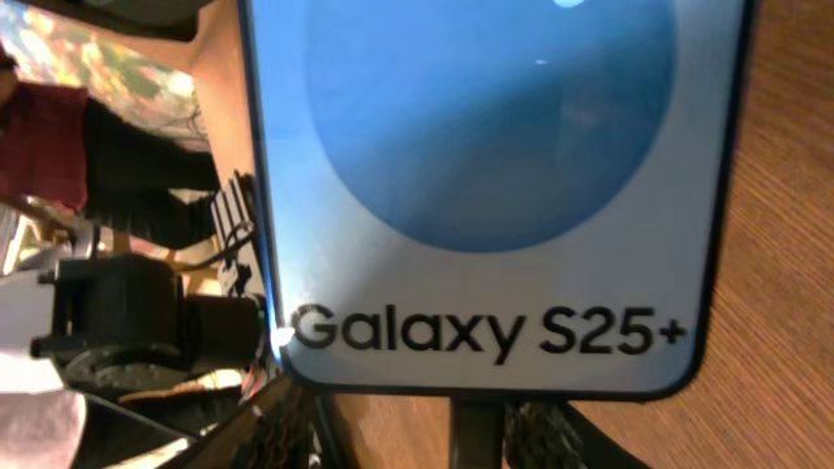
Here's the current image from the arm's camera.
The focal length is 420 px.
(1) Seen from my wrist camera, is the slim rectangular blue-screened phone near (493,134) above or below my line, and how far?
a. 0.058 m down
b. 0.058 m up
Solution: b. 0.058 m up
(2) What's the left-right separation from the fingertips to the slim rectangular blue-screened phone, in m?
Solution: 0.012 m right
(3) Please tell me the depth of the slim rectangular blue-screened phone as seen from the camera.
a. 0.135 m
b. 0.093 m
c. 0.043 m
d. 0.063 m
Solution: d. 0.063 m
